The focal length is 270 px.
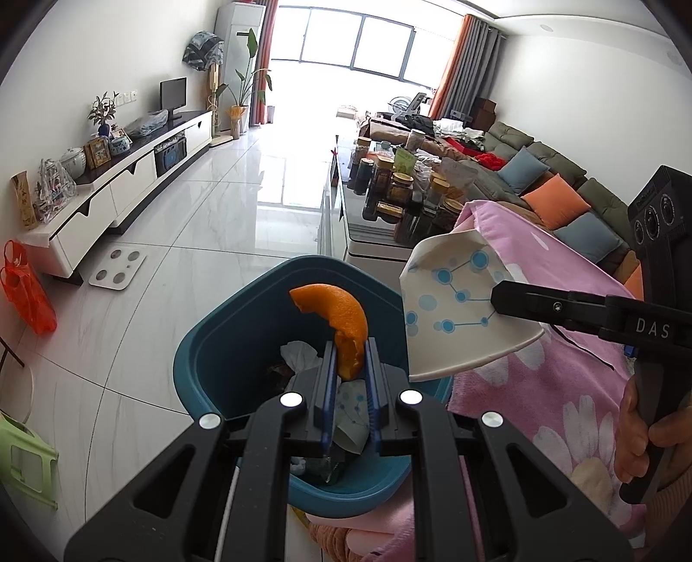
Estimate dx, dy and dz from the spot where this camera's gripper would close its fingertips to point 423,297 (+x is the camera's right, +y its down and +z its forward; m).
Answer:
(0.050, -0.022, 0.042)

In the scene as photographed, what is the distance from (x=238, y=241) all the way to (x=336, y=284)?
1151mm

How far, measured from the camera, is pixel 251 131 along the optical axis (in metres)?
2.684

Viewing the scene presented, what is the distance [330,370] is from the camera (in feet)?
0.323

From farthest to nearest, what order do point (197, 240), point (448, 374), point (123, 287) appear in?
point (197, 240) → point (123, 287) → point (448, 374)

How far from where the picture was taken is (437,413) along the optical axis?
7.1 cm

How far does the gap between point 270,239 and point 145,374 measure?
89.0 centimetres

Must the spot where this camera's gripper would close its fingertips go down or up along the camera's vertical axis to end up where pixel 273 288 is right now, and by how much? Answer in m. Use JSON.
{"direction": "up", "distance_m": 0.026}

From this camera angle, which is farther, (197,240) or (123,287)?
(197,240)

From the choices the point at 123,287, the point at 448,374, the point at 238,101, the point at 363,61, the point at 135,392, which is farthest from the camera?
the point at 363,61

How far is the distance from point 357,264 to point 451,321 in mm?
656

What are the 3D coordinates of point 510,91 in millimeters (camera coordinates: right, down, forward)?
(1946, -2268, 2153)

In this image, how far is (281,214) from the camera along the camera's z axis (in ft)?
4.948

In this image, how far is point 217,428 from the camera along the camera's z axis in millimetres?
60

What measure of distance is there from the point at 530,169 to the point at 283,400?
2.270 meters

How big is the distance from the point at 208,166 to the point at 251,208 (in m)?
0.828

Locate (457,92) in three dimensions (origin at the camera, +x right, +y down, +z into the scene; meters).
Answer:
(1.382, -2.377, 2.565)

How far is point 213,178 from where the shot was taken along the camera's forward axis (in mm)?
1694

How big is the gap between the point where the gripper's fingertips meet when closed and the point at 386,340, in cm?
13.8

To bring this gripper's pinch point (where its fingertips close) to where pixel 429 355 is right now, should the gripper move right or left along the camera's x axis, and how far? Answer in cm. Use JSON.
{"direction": "right", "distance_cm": 5.0}

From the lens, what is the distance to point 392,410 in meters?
0.077

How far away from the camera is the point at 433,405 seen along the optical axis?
0.245ft

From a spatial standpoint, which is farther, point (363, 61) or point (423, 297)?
point (363, 61)

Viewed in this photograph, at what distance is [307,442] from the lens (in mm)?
66

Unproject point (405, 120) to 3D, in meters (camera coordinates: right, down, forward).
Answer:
(0.596, -1.700, 2.442)

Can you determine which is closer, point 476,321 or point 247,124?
point 476,321

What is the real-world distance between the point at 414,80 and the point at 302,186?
140.68 inches
